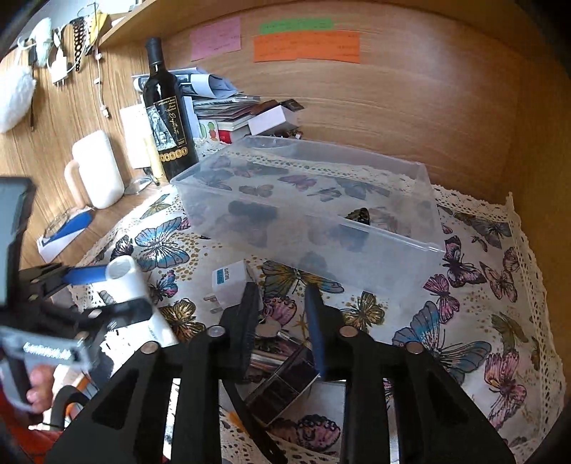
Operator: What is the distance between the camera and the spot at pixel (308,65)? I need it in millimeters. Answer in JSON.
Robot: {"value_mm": 314}
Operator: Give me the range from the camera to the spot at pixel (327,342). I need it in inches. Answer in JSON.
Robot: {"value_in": 2.9}
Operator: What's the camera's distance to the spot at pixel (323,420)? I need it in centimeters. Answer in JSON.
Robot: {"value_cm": 10.7}
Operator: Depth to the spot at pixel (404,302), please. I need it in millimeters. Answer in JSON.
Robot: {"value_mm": 172}
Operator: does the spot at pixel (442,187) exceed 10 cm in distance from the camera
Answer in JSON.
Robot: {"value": true}
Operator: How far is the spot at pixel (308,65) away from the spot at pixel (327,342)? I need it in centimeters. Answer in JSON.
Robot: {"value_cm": 42.8}
